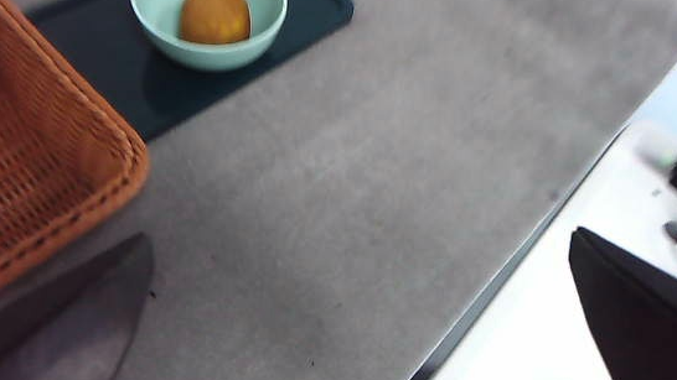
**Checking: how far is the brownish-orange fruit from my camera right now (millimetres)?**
Maybe 453 mm.

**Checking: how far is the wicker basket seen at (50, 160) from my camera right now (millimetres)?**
Maybe 392 mm.

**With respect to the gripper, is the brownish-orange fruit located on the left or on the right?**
From what I can see, left.

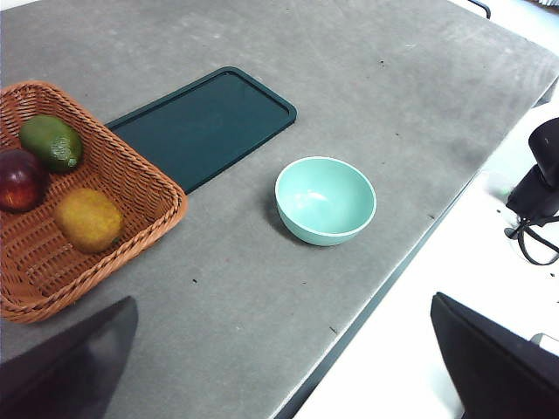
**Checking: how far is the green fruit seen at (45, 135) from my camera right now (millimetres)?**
Maybe 449 mm.

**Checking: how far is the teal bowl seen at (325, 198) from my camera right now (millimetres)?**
Maybe 509 mm.

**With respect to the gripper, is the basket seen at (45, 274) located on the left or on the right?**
From what I can see, left.

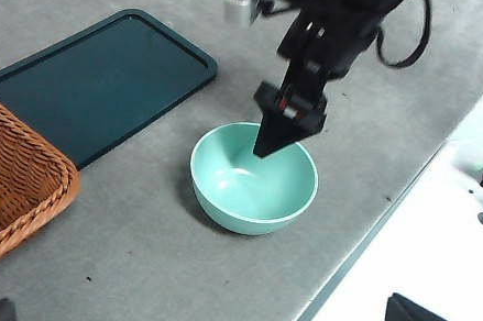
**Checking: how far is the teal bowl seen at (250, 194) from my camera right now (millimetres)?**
Maybe 505 mm.

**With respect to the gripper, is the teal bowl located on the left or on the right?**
From what I can see, right.

